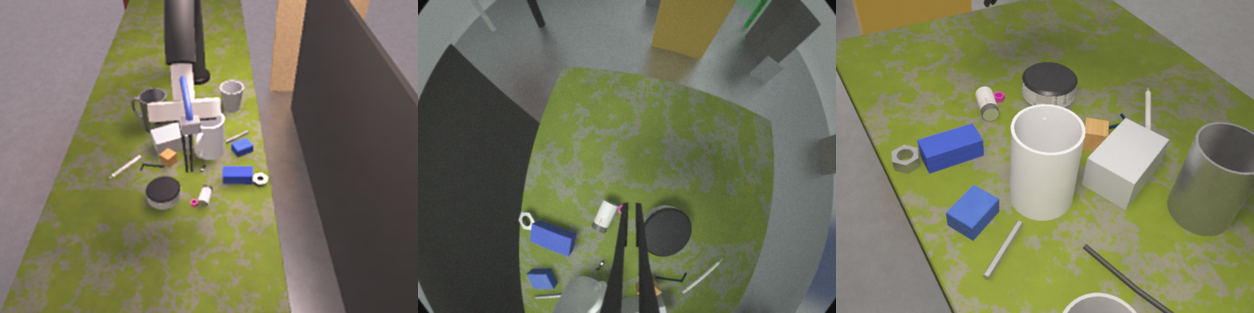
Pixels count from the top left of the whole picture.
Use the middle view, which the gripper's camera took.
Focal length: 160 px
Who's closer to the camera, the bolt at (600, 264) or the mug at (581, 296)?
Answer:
The mug is nearer.
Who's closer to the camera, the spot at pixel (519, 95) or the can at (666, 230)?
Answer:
The can at (666, 230) is nearer.
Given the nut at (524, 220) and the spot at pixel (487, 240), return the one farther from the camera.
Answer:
The spot at pixel (487, 240) is further away.
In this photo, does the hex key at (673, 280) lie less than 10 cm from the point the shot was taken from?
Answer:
no
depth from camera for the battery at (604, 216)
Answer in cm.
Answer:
Maybe 22.7 cm.
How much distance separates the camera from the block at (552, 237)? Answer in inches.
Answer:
I'd say 8.3 in.
